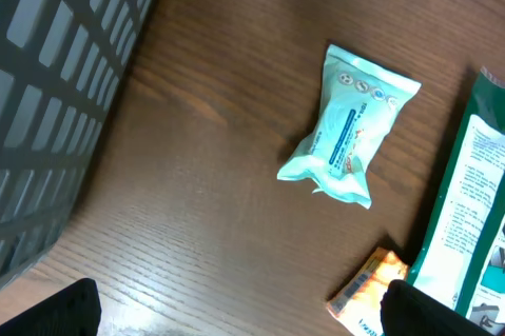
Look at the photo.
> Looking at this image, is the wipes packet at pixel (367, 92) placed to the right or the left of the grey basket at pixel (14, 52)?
right
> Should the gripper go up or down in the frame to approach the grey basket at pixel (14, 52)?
up
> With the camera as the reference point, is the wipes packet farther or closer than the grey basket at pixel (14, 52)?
farther
